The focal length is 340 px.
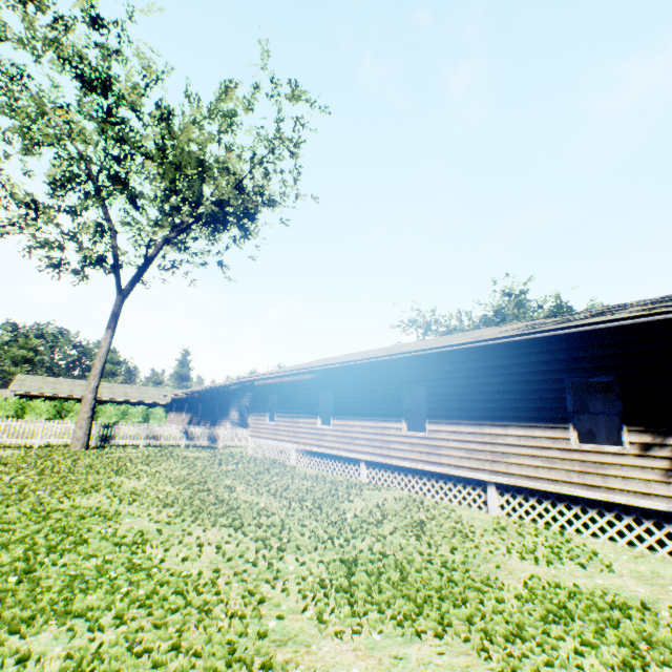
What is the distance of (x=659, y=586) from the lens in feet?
16.7

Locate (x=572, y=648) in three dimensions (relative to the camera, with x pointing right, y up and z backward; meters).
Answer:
(2.39, -3.16, -3.40)

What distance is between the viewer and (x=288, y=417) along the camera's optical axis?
17.5 metres

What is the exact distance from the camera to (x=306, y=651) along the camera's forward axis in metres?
3.26

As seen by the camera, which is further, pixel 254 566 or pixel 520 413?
pixel 520 413

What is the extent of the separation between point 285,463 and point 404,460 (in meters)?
7.33

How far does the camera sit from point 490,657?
10.7 feet

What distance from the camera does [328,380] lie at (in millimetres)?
15453

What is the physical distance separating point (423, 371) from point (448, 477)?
3.34m

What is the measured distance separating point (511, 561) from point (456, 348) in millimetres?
4928

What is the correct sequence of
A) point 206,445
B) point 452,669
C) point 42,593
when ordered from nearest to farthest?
point 452,669 → point 42,593 → point 206,445

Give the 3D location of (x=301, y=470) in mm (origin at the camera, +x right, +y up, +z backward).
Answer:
(-1439, -5688, -14164)

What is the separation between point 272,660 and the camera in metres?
3.03

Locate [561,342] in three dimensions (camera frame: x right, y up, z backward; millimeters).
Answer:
(5588, -169, -8336)

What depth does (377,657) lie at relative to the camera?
3.22 meters

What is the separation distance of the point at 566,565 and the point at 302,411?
39.9 feet

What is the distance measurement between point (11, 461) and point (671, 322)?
20.2 metres

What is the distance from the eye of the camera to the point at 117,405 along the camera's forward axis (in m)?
41.7

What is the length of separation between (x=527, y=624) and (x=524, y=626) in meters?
0.14

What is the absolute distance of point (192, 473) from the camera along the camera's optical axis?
12250 mm

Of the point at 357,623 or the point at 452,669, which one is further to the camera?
the point at 357,623

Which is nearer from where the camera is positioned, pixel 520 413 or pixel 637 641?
pixel 637 641

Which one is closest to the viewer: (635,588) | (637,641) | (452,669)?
(452,669)
